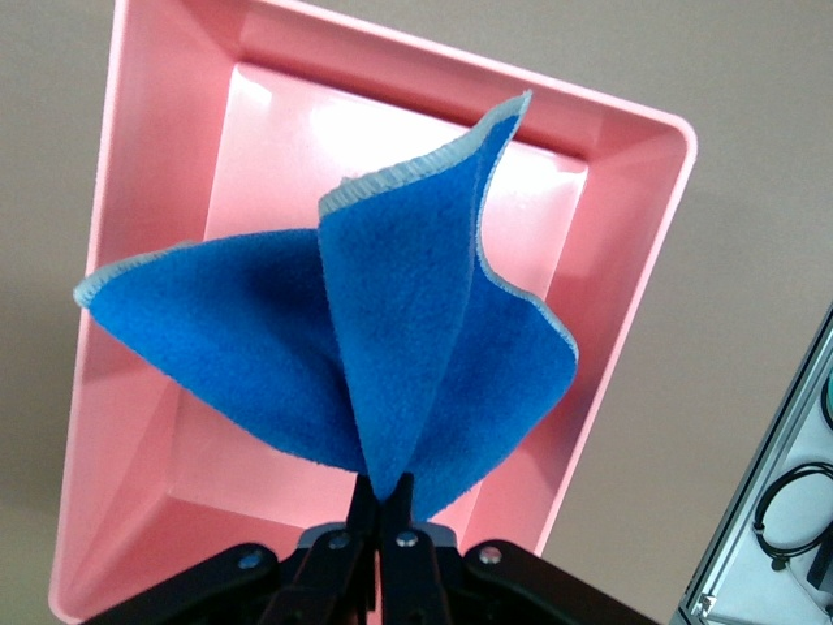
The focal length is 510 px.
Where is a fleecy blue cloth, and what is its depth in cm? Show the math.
Position in the image: (362, 341)
Edge pixels: (316, 229), (433, 513)
Span in pixels = √((433 - 316)² + (513 - 229)²) = 307 px
True span ≈ 9.4 cm
Depth = focal length · true span / span in pixels = 510 · 9.4 / 307 = 15.6 cm
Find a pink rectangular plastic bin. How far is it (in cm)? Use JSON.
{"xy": [244, 104], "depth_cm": 29.3}
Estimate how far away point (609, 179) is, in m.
0.276
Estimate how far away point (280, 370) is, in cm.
16.1
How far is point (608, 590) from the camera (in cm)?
38.2
